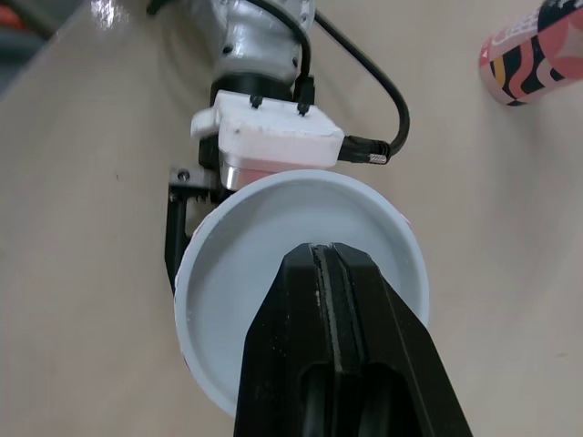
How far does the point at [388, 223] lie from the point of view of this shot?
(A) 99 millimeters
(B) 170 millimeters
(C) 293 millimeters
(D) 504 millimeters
A
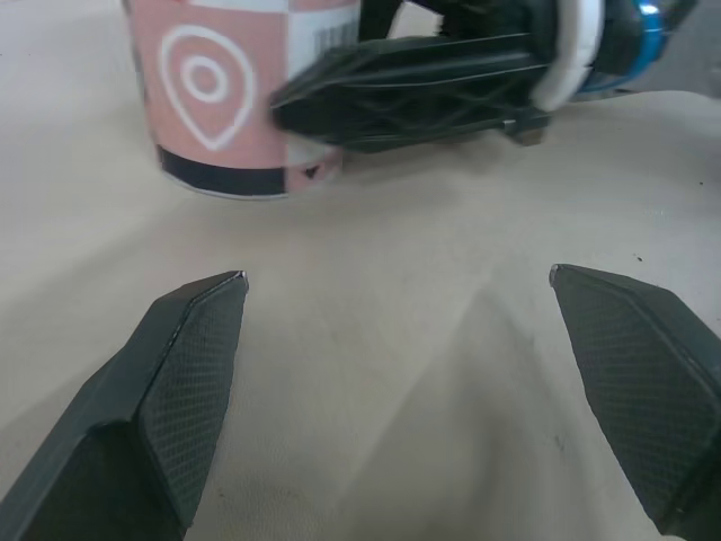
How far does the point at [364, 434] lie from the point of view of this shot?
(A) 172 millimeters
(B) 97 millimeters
B
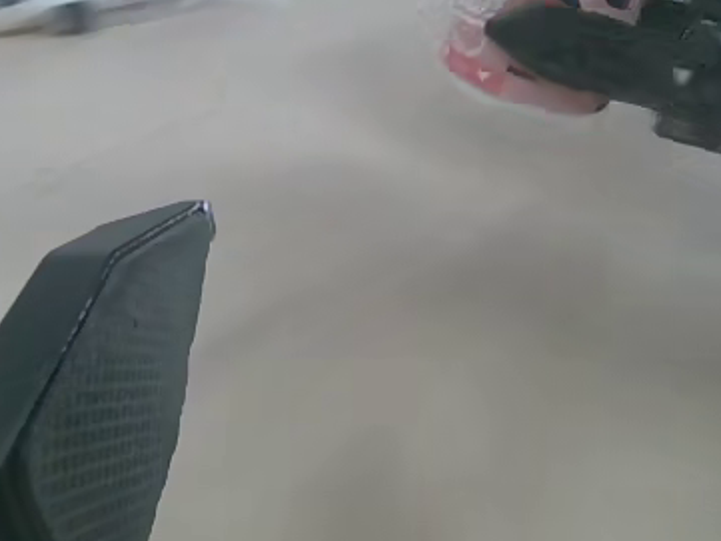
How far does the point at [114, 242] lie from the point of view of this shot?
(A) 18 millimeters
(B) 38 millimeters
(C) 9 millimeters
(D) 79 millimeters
D
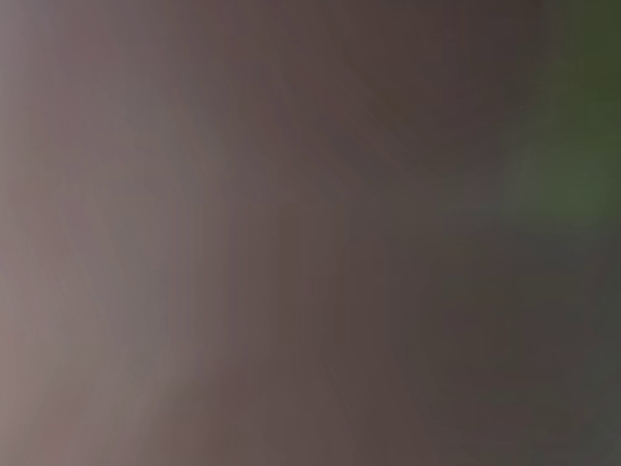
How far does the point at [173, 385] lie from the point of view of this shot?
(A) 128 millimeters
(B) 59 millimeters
B
